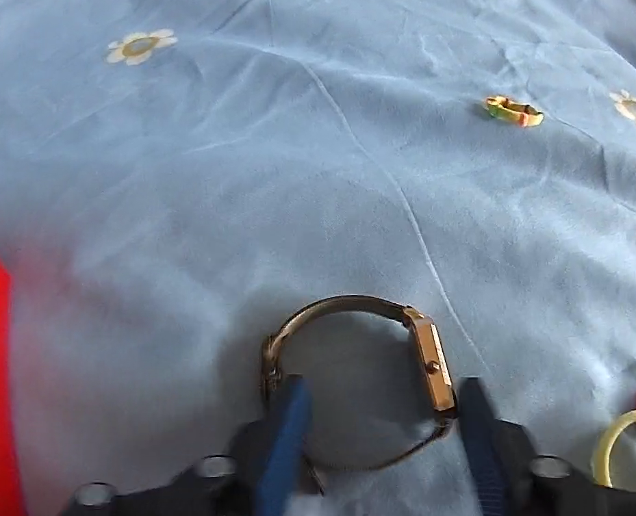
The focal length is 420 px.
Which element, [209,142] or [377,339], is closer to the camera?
[377,339]

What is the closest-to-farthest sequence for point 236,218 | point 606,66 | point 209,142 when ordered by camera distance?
point 236,218 → point 209,142 → point 606,66

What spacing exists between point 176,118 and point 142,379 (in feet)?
0.401

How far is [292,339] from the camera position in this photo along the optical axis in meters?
0.140

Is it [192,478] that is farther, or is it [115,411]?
[115,411]

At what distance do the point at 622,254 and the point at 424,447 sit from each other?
120mm

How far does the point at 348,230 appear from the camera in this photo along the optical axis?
0.500 ft

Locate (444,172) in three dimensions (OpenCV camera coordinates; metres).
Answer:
(0.051, -0.036, 0.167)

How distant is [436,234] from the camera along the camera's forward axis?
15.0 cm

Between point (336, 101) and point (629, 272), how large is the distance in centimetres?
15.6

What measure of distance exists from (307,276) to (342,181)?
3.9 centimetres

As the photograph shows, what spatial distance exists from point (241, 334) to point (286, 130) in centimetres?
9.4

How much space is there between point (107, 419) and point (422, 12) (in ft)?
0.981

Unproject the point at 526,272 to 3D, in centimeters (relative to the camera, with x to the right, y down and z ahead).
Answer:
(7.7, 0.5, 14.4)

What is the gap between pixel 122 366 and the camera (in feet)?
0.447

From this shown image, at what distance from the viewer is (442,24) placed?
251 mm

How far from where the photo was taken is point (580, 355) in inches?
5.17

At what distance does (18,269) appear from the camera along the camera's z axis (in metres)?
0.154

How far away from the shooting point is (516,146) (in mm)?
176

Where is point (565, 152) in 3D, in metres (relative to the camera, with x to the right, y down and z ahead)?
(0.118, -0.053, 0.175)

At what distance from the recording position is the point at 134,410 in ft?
0.422

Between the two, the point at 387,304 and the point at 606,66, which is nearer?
the point at 387,304

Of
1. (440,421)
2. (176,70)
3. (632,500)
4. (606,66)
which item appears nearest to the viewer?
(632,500)
